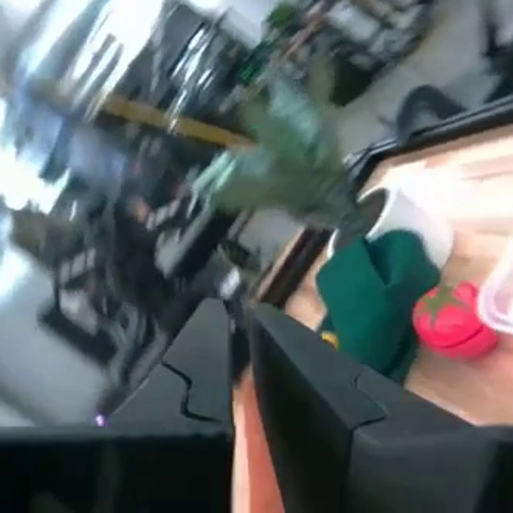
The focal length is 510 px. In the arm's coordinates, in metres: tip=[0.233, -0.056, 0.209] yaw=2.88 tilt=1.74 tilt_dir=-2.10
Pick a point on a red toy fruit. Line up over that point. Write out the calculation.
Red toy fruit: pixel (453, 332)
Going straight down, the gripper lands: right of the image
Offset right in the image ≈ 0.049 m (measured parallel to the ground, though from here the point appears left of the landing spot)
Offset up in the image ≈ 0.234 m
Image right, in the arm's axes = (cos(yaw), sin(yaw)) = (cos(2.88), sin(2.88)) = (-0.966, 0.259)
Image up, in the arm's axes = (-sin(yaw), cos(yaw)) = (-0.259, -0.966)
Move = offset right * image right + offset up * image up = 0.049 * (-0.966, 0.259) + 0.234 * (-0.259, -0.966) = (-0.108, -0.213) m
Target = tip + move = (0.233, -0.056) + (-0.108, -0.213) = (0.125, -0.269) m
Distance to move = sqrt((-0.108)^2 + (-0.213)^2) = 0.239 m
Lined up before moving (within 0.02 m)? 0.239 >= 0.02, so no
